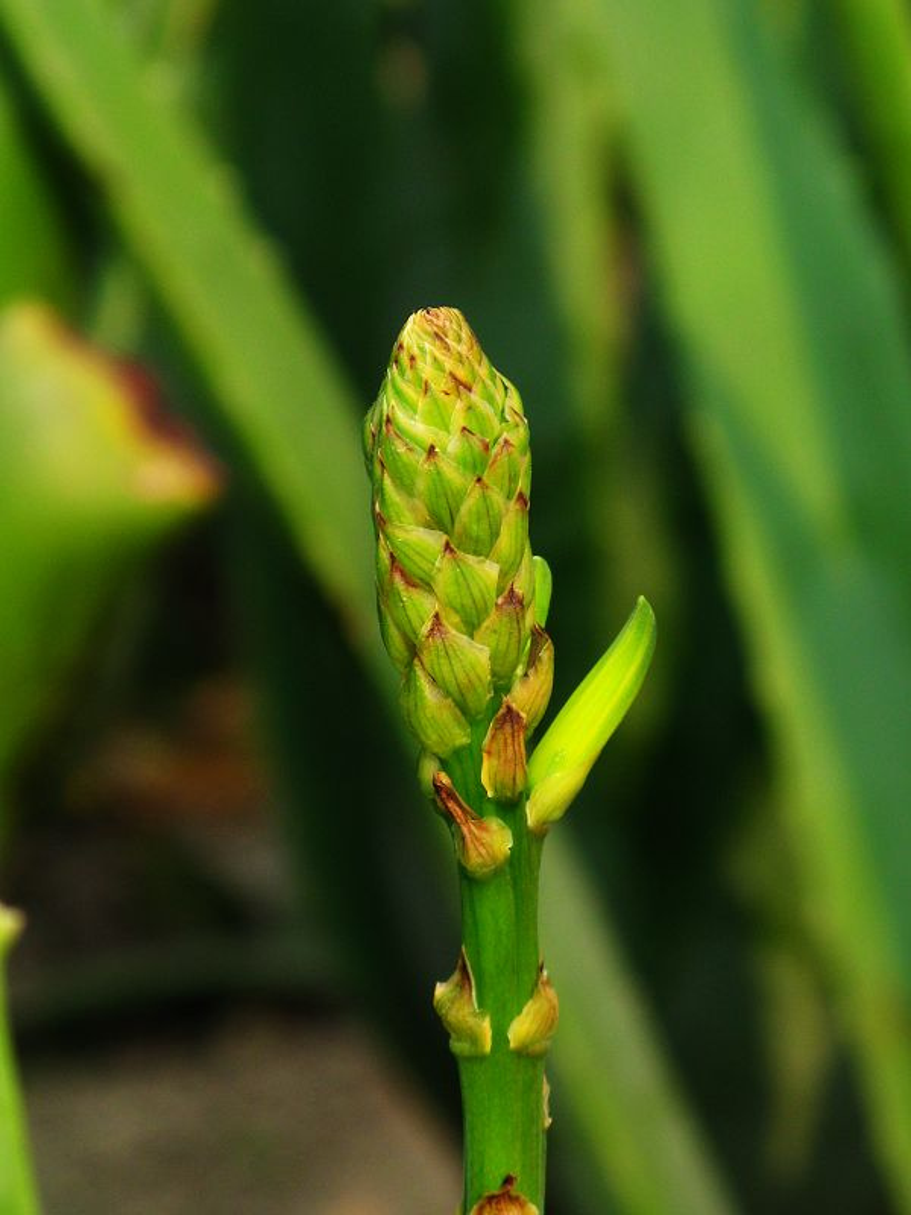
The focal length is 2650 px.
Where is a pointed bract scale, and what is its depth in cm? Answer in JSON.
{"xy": [462, 1013], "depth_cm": 30.2}
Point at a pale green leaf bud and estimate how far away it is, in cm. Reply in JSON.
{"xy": [589, 720], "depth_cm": 30.3}
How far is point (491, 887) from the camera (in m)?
0.299
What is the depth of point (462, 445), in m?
0.283
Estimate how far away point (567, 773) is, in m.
0.300
